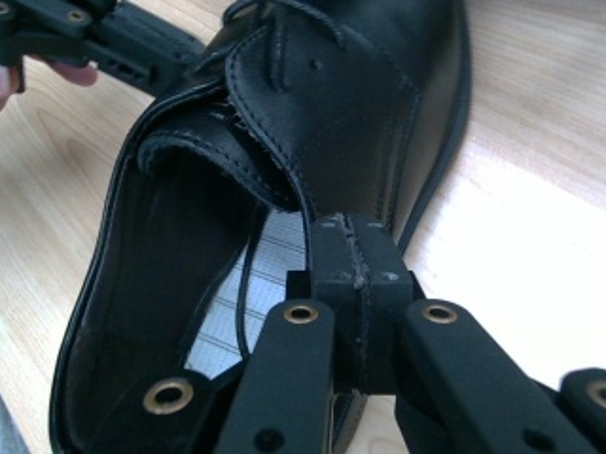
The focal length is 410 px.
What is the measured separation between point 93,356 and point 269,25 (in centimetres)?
12.8

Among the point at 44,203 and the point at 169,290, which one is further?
the point at 44,203

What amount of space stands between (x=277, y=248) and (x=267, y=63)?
0.100m

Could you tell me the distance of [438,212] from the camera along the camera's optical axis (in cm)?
18.2

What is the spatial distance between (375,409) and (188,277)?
0.328 ft

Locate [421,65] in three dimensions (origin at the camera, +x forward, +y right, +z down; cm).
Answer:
(17.0, 4.9, -6.8)

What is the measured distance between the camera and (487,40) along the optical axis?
0.661 ft

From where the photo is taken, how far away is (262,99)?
4.48 inches

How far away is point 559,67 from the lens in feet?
0.607

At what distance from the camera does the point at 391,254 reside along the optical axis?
8.8 cm

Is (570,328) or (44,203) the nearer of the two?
(570,328)

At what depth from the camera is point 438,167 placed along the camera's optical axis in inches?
7.28

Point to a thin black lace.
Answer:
(243, 292)

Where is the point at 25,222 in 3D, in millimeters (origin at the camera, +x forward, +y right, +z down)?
(269, -180, -3)

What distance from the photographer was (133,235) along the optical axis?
0.164 meters

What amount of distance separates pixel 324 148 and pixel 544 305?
10.7cm

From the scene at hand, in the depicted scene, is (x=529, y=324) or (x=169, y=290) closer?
(x=529, y=324)

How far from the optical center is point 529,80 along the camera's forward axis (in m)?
0.188
